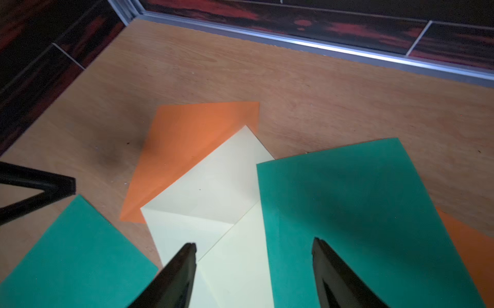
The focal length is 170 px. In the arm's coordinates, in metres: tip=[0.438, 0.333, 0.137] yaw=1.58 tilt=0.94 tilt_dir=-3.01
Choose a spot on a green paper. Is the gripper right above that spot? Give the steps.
Green paper: pixel (349, 196)
Where the gripper would land: (267, 248)
Gap right in the picture: about 0.100 m
Gap up in the picture: about 0.054 m
Picture right, in the arm's axes = (cos(yaw), sin(yaw)) = (cos(1.58), sin(1.58)) = (-0.009, 1.000)
Picture up, in the arm's axes = (-sin(yaw), cos(yaw)) = (-1.000, -0.009)
Move = gap right * picture right + gap up * picture up = 0.100 * (-0.009, 1.000) + 0.054 * (-1.000, -0.009) = (-0.055, 0.100) m
Target = tip + move = (0.438, 0.333) + (-0.055, 0.100) = (0.383, 0.433) m
Distance to move = sqrt((-0.055)^2 + 0.100^2) = 0.114 m
Lined up (within 0.02 m)? 0.114 >= 0.02, so no
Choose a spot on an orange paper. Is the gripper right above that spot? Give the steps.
Orange paper: pixel (191, 128)
Where the gripper would land: (267, 248)
Gap right in the picture: about -0.120 m
Gap up in the picture: about 0.165 m
Picture right, in the arm's axes = (cos(yaw), sin(yaw)) = (cos(1.58), sin(1.58)) = (-0.009, 1.000)
Picture up, in the arm's axes = (-sin(yaw), cos(yaw)) = (-1.000, -0.009)
Move = gap right * picture right + gap up * picture up = -0.120 * (-0.009, 1.000) + 0.165 * (-1.000, -0.009) = (-0.164, -0.121) m
Target = tip + move = (0.438, 0.333) + (-0.164, -0.121) = (0.274, 0.212) m
Distance to move = sqrt((-0.164)^2 + (-0.121)^2) = 0.204 m
Lined up (within 0.02 m)? 0.204 >= 0.02, so no
